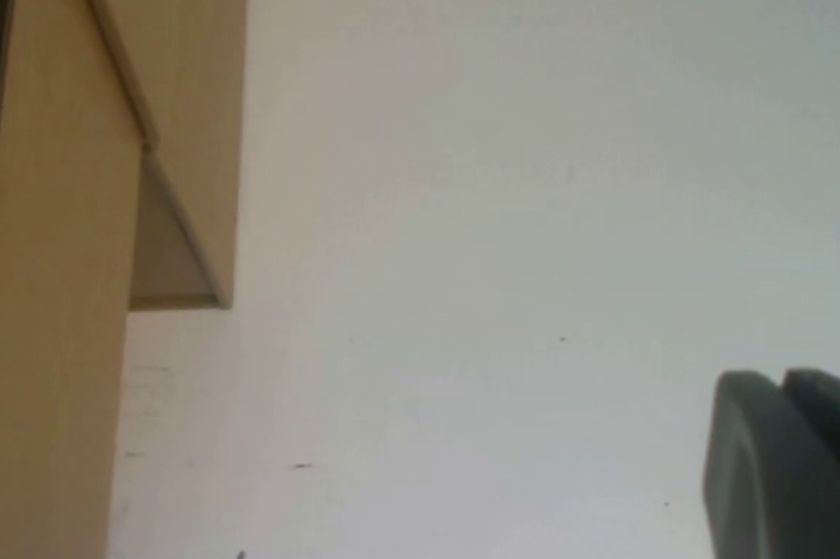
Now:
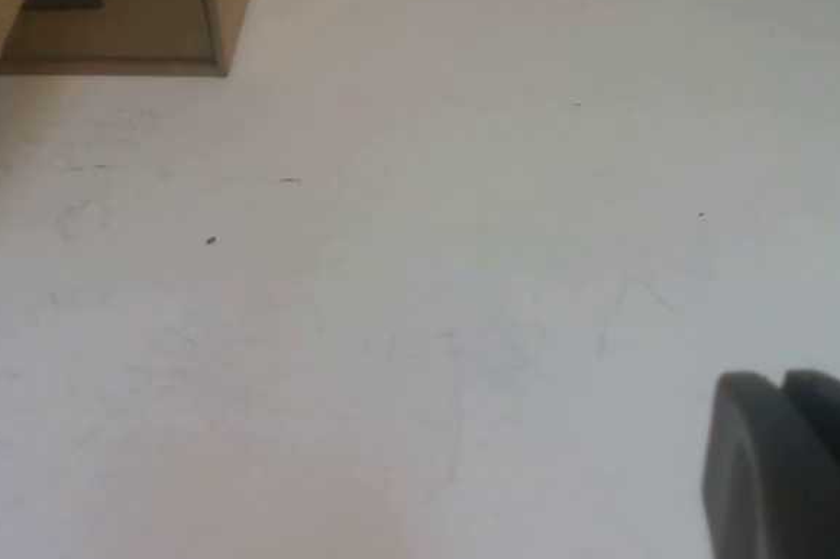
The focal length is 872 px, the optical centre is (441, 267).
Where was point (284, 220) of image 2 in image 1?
[301, 523]
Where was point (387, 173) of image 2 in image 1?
[387, 451]
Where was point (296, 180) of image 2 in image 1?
[307, 464]
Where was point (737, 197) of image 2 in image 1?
hidden
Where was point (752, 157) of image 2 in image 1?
hidden
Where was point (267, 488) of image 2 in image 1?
out of view
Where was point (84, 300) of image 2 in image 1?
out of view
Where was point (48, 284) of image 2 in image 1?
out of view
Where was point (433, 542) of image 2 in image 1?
out of view
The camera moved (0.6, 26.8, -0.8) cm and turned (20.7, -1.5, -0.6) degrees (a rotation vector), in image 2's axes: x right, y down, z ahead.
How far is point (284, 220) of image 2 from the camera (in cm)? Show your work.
Match in image 1: (301, 523)
Lens distortion: small
Corrected for the turn = (301, 523) rotated by (-20.7, 1.5, 0.6) degrees = (294, 921)
Shift in y = 921 - 220 = 701 px
Pixels from centre = 921 - 267 = 654 px
Depth = (focal length * move down - pixels from centre * move ahead) / shift = (872 * 26.8 - 654 * (-0.8)) / 701 = (23369.6 - (-523.2)) / 701 = 23892.8 / 701 = 34.1 cm
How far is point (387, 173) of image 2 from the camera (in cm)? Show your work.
Match in image 1: (387, 451)
Lens distortion: small
Corrected for the turn = (387, 451) rotated by (-20.7, 1.5, 0.6) degrees = (399, 824)
Shift in y = 824 - 173 = 651 px
Pixels from centre = 824 - 267 = 557 px
Depth = (focal length * move down - pixels from centre * move ahead) / shift = (872 * 26.8 - 557 * (-0.8)) / 651 = (23369.6 - (-445.6)) / 651 = 23815.2 / 651 = 36.6 cm
